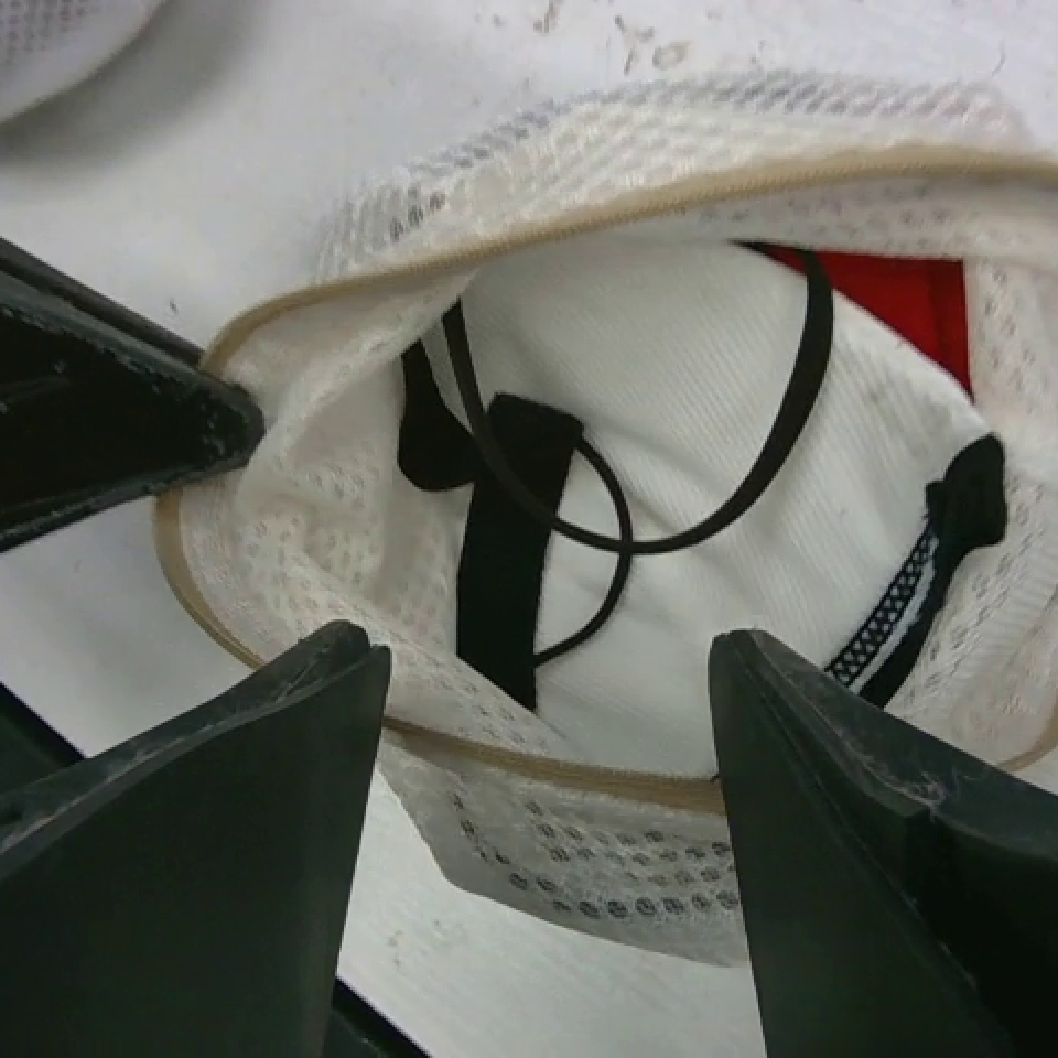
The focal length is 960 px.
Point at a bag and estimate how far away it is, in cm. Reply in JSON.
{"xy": [591, 263], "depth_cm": 17.1}
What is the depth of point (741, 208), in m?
0.151
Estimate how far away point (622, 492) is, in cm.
19.4
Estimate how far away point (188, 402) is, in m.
0.169
